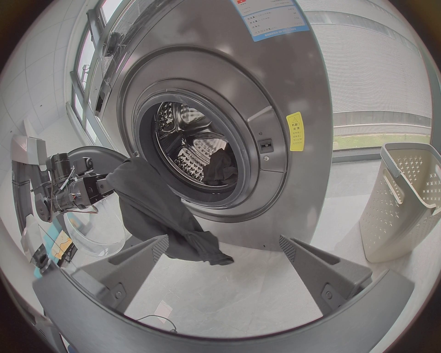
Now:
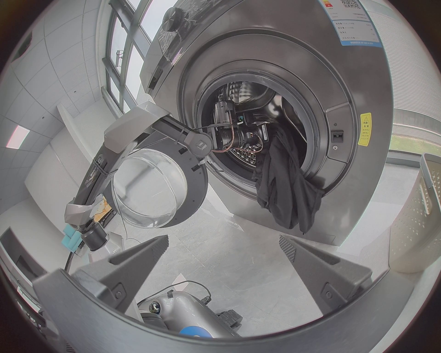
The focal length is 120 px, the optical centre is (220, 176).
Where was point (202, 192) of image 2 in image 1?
hidden
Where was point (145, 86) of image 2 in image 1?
[93, 108]
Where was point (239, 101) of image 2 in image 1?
[189, 119]
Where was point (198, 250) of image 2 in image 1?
[164, 276]
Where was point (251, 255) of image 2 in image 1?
[217, 275]
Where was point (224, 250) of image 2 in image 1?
[189, 273]
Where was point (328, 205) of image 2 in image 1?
[278, 217]
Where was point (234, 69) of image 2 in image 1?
[156, 90]
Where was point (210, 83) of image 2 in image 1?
[140, 106]
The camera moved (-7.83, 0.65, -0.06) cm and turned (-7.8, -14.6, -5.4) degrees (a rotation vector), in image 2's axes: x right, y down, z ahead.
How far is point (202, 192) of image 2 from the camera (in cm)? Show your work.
Match in image 1: hidden, so can't triangulate
Depth by eye ≈ 46.7 cm
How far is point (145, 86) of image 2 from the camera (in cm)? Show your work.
Match in image 1: (93, 108)
Lens distortion: too large to triangulate
Depth by eye ≈ 31.0 cm
